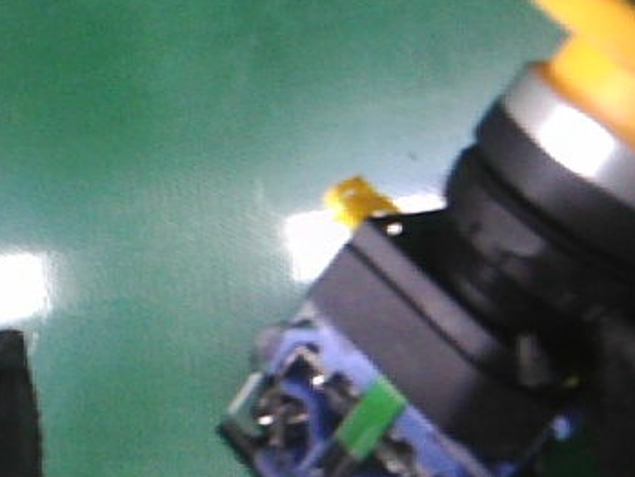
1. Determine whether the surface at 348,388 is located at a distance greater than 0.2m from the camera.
nope
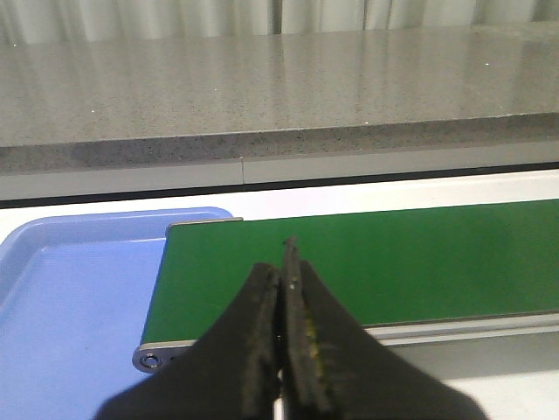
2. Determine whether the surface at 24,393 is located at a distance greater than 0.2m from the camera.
yep
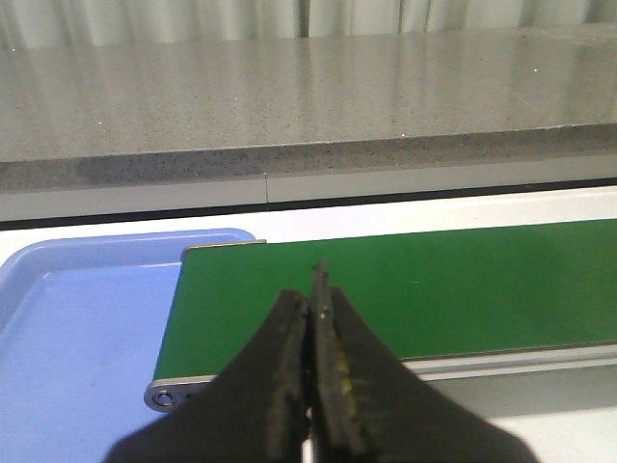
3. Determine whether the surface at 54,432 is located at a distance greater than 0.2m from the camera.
yep
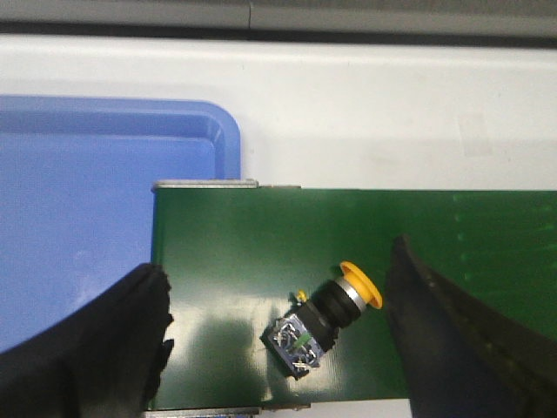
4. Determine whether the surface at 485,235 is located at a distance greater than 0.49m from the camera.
nope
